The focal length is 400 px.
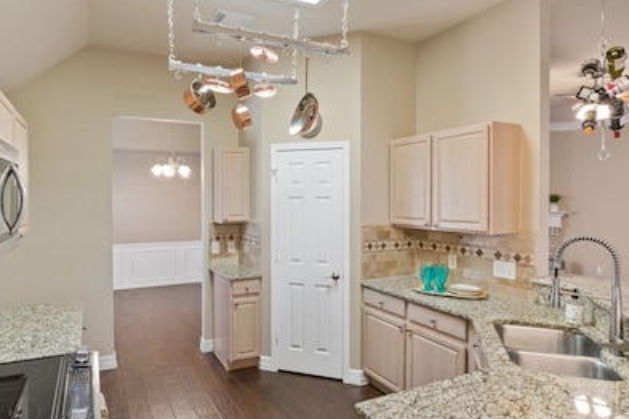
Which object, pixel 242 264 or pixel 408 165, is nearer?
pixel 408 165

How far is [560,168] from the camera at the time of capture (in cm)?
763

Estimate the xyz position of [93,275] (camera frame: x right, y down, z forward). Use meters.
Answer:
(-2.05, 0.61, 3.51)

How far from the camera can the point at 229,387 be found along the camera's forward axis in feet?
11.0

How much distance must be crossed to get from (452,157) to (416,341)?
136 centimetres

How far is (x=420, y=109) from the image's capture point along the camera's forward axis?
3763 mm

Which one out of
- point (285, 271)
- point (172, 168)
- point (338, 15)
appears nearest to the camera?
point (338, 15)

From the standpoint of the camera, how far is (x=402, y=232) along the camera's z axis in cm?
370

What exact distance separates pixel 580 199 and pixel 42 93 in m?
8.07

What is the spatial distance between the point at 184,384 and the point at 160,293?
12.0 ft

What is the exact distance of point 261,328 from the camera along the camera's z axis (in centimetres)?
376

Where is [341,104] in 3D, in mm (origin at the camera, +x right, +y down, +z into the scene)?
(208, -917, 3516)

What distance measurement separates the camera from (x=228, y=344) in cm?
366

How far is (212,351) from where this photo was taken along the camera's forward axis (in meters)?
4.09

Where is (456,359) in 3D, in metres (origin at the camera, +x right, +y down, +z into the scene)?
(0.87, 0.94, 2.70)

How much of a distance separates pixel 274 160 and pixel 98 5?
184 cm

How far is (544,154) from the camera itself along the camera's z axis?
2.91m

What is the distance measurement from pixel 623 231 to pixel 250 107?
21.0 ft

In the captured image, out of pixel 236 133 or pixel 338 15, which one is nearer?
pixel 338 15

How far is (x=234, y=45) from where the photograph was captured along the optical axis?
3660 millimetres

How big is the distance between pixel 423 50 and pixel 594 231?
5.37m

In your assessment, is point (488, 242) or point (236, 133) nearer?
point (488, 242)

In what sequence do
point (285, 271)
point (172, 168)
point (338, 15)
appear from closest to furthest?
point (338, 15)
point (285, 271)
point (172, 168)
